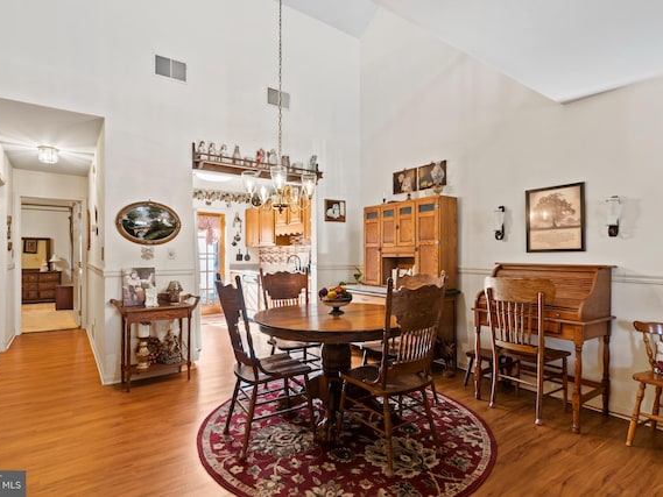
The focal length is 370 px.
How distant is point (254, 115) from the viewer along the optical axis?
4.60 m

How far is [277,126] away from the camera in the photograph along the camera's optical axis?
4.77 meters

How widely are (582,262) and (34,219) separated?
11293 mm

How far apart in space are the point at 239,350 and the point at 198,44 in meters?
3.54

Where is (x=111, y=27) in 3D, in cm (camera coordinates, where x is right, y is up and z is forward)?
(-214, 215, 355)

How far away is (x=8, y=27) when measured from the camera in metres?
3.08

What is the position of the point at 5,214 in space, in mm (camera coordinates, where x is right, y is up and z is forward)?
(-4336, 449, 4796)

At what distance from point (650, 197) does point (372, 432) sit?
269 centimetres

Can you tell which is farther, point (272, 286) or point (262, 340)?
point (262, 340)

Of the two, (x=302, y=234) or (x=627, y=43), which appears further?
(x=302, y=234)

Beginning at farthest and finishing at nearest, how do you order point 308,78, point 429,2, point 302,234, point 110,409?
point 302,234, point 308,78, point 110,409, point 429,2

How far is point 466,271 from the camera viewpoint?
4127 mm

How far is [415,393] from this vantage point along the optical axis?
3303mm

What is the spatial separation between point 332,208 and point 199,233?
3768mm

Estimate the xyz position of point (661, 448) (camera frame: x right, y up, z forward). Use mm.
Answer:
(2150, -1309, 2517)

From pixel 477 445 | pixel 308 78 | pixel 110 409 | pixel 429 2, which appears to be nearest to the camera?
pixel 429 2

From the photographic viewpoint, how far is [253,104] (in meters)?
4.59

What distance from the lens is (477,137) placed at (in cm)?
402

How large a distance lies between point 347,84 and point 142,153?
309cm

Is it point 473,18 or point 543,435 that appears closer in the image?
point 473,18

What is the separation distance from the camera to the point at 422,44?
4591 mm

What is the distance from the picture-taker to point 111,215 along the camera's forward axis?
359 centimetres

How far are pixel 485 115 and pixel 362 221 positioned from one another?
2048 mm
